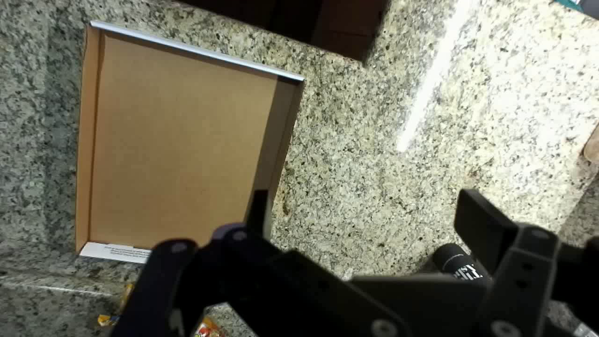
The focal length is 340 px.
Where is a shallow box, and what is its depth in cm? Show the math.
Pixel: (183, 140)
Endpoints: (79, 135), (278, 181)
Size in the image = sqrt((278 - 79)**2 + (181 - 135)**2) = 204 px
Real size ~ 33.1 cm
Depth = focal length * real size / size in the image = 340 * 33.1 / 204 = 55.2 cm
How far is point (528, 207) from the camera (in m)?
0.78
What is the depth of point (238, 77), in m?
0.58
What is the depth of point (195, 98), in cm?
57.8
